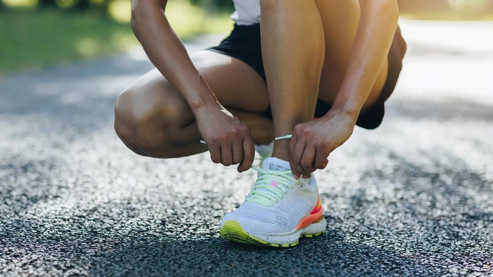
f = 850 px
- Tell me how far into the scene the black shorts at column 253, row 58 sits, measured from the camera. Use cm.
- about 165cm
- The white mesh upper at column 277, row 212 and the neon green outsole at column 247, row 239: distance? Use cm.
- about 7cm
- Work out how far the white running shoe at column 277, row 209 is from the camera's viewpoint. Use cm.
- about 145cm
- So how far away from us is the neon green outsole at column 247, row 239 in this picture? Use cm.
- about 143cm
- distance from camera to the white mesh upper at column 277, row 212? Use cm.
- about 145cm
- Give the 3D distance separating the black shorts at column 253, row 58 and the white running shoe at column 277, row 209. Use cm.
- about 34cm
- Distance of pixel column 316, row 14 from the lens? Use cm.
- about 148cm
